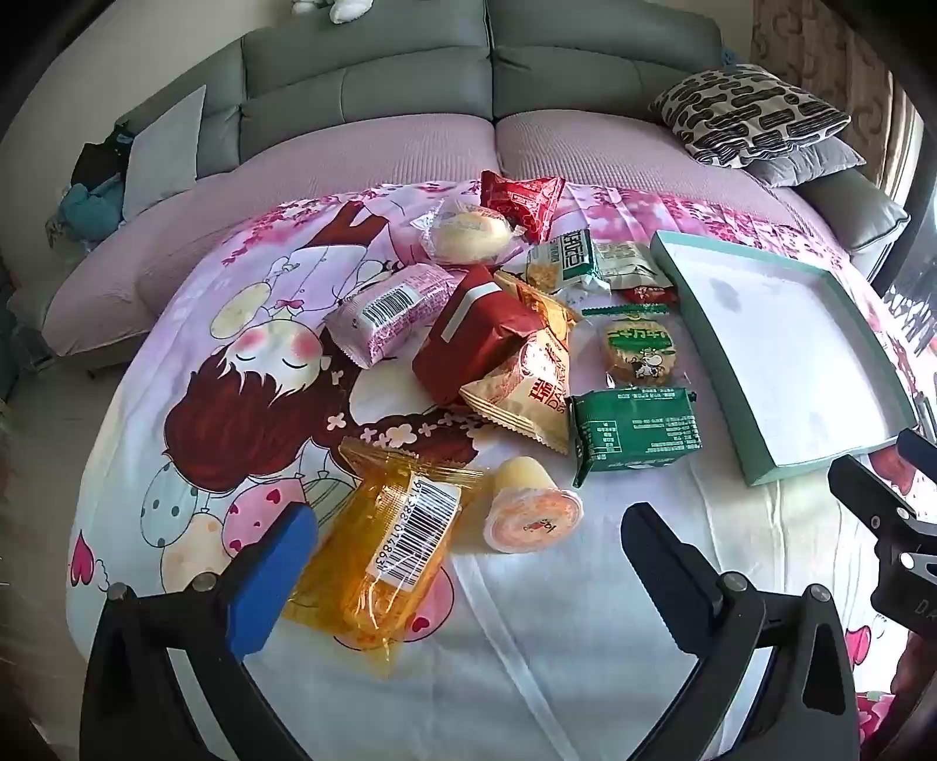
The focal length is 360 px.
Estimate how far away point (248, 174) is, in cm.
56.7
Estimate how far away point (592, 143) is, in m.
0.48
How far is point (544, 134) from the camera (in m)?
0.52
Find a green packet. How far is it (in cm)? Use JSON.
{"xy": [619, 429], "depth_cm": 17.4}
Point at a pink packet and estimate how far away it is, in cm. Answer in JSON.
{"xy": [375, 321], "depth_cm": 21.4}
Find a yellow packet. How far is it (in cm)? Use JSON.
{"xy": [375, 566], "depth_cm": 12.4}
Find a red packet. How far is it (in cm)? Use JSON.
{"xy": [483, 323], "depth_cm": 18.4}
